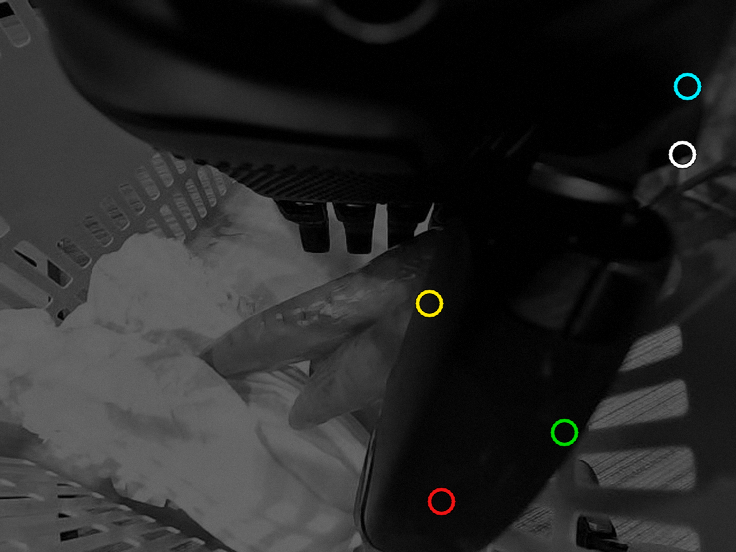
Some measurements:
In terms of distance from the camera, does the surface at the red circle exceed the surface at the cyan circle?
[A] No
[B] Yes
B
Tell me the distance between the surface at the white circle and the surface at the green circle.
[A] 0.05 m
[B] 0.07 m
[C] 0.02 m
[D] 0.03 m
A
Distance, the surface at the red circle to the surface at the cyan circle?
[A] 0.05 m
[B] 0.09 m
B
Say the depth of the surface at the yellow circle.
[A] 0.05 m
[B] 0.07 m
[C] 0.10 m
B
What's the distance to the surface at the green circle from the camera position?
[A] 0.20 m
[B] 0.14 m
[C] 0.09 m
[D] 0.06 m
D
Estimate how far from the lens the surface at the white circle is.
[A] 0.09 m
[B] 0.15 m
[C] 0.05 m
C
